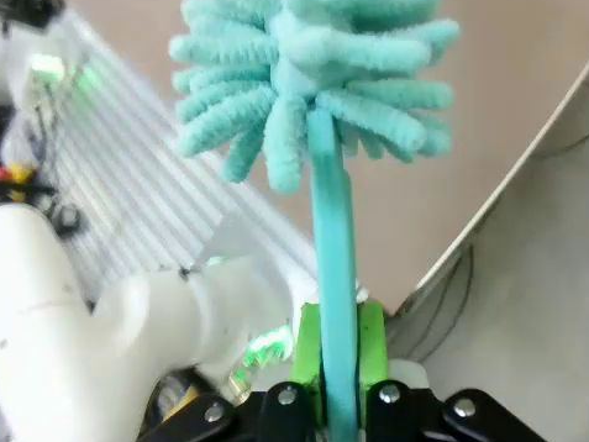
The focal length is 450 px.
Measured from the camera, the point at (94, 395) is 29.7 cm away.
Between the point at (569, 130) and the point at (342, 194), the lens is nearest to the point at (342, 194).
Out of the point at (82, 1) and the point at (441, 217), the one further from the camera is the point at (82, 1).
Seen from the camera, the point at (85, 345) lies at a depth of 32.1 cm.
Looking through the camera, the point at (520, 103) is about 35.2 cm away.
From the point at (342, 194) to the point at (441, 217) it is 29.7 cm.
